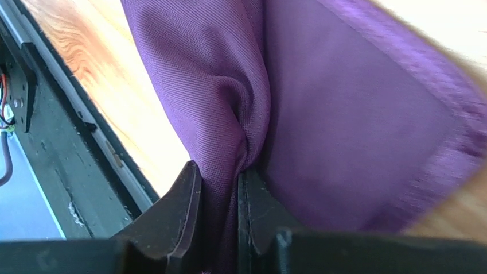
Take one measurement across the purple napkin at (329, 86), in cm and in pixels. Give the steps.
Real size ~ 8.8 cm
Endpoints: (173, 126), (445, 58)
Size in the image = sqrt((445 - 173)**2 + (126 - 58)**2) = 280 px
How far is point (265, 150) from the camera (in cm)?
14.7
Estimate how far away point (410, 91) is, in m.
0.106
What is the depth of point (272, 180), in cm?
14.7
